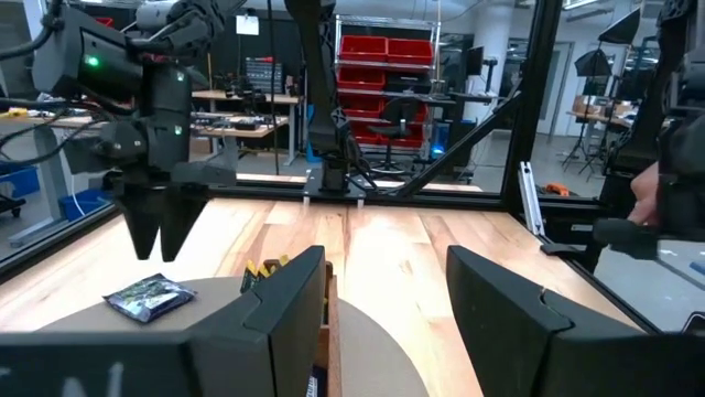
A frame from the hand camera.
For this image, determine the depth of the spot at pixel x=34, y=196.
It's about 273.5 cm away.

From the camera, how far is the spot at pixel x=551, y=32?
61.5 cm.

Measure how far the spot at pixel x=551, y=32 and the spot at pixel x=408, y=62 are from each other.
I get 337.2 cm.

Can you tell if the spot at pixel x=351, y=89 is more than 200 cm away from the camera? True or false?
True.

